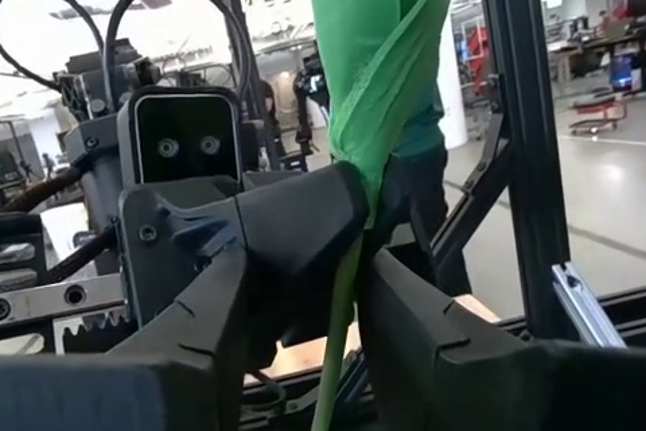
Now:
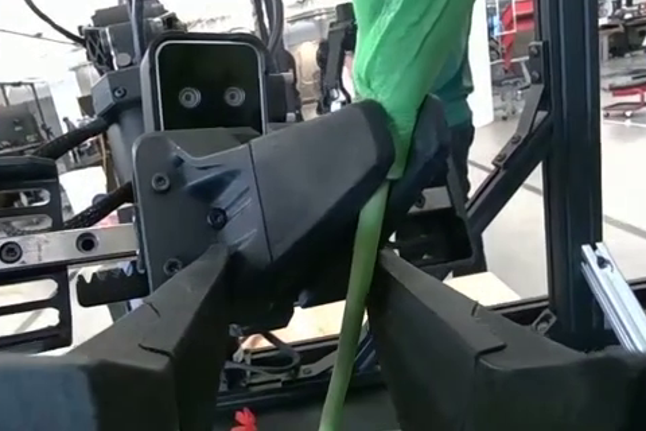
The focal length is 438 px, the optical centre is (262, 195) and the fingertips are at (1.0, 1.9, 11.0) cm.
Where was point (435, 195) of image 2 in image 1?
[401, 232]
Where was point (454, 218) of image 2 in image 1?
[421, 252]
